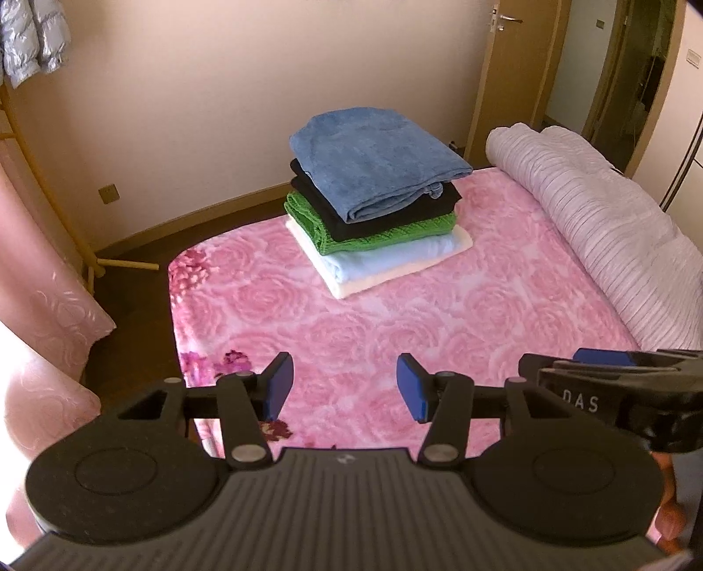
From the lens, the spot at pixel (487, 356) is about 0.561 m away.
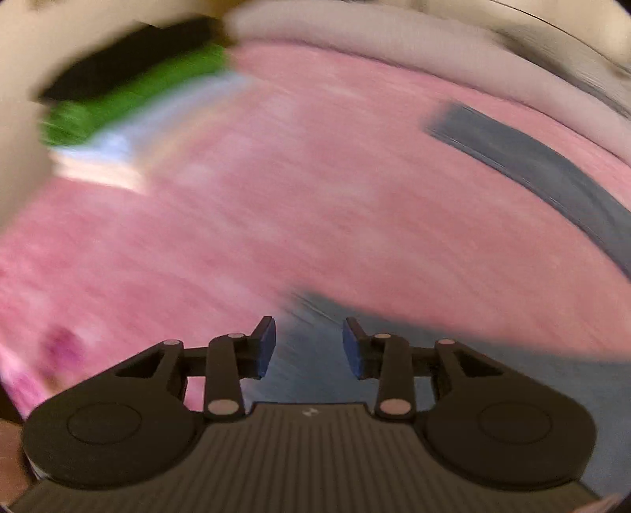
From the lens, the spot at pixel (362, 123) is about 0.372 m away.
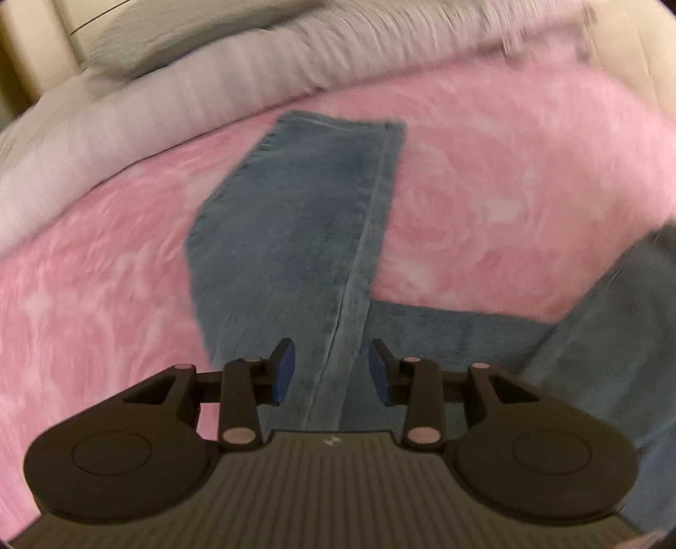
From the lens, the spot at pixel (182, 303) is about 0.225 m away.
